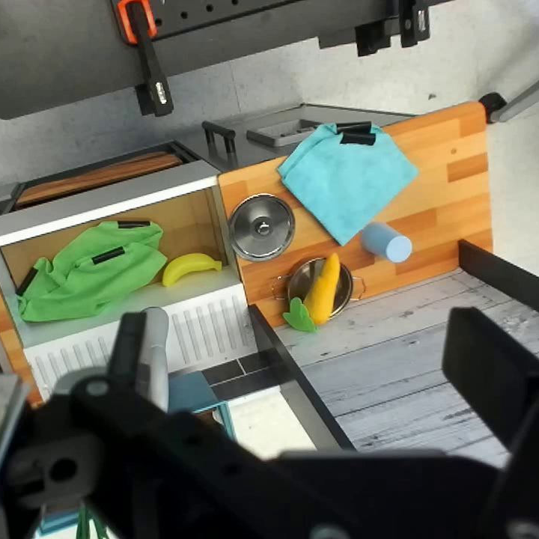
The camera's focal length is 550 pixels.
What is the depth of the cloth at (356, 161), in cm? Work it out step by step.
True size ≈ 14.4 cm
Edges: (307, 209), (385, 134)
Size in the image = sqrt((385 - 307)^2 + (209 - 134)^2) = 108 px
Depth = focal length * true size / size in the image = 550 * 14.4 / 108 = 73.3 cm
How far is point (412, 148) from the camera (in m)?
0.760
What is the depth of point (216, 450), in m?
0.088
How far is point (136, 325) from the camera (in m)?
0.144
